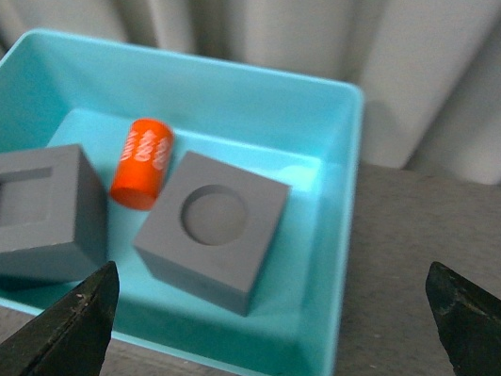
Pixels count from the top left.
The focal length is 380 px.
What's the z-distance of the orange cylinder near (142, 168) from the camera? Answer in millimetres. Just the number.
339

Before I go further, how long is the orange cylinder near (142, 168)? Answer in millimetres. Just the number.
89

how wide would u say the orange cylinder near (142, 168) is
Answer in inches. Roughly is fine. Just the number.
2

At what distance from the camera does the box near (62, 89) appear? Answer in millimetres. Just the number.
404

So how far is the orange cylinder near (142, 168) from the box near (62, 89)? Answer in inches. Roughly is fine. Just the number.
6

